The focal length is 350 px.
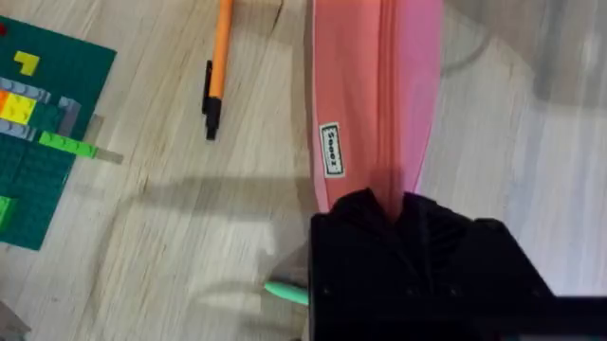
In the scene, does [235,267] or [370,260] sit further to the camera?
[235,267]

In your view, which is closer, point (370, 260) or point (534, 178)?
point (370, 260)

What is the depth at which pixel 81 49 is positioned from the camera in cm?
27.1

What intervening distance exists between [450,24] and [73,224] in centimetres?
35.1

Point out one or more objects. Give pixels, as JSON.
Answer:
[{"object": "bag", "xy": [374, 95]}, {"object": "small white label", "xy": [330, 150]}]

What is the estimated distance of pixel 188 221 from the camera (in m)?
0.26

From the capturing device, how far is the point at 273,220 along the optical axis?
270 millimetres

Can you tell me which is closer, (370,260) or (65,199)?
(370,260)

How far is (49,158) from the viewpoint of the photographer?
256 mm

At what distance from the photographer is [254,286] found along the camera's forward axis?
0.26 metres

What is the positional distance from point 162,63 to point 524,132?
1.022 ft

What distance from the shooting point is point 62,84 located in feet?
0.87

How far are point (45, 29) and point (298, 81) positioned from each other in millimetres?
202

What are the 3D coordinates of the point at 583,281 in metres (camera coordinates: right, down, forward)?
(0.237, 0.090, 0.289)

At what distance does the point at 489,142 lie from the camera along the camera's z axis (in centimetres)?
29.7

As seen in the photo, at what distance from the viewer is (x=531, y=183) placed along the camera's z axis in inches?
11.66

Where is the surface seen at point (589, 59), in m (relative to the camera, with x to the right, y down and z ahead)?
(0.266, -0.106, 0.319)

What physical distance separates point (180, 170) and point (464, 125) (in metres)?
0.24
